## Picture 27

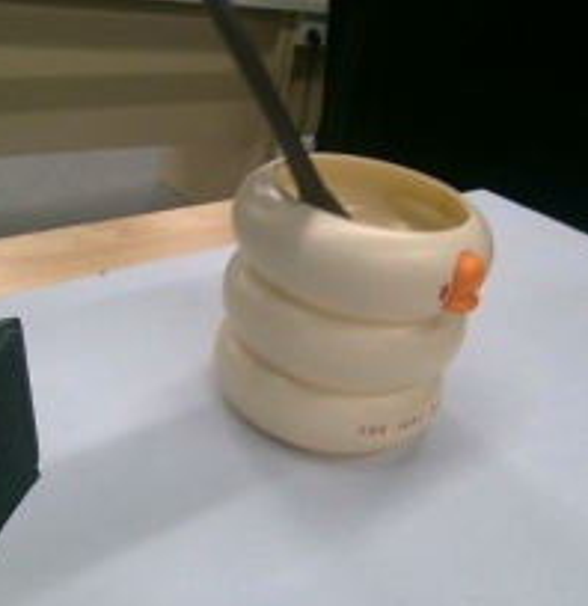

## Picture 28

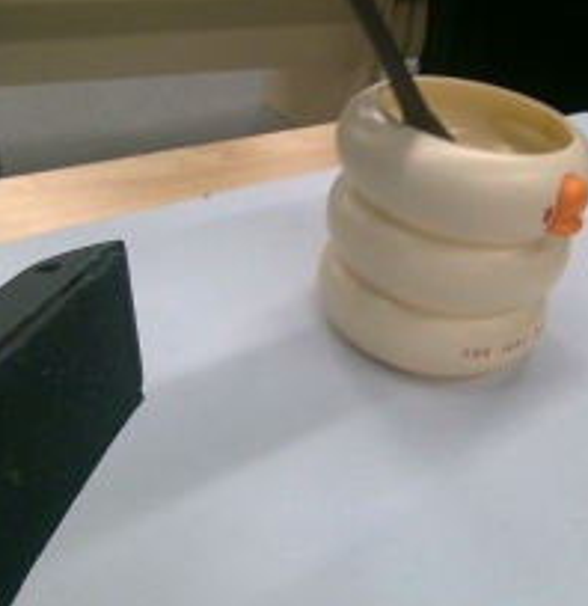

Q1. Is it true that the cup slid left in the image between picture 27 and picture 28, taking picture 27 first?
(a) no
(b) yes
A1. (a) no

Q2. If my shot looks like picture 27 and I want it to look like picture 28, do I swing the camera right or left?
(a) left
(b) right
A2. (a) left

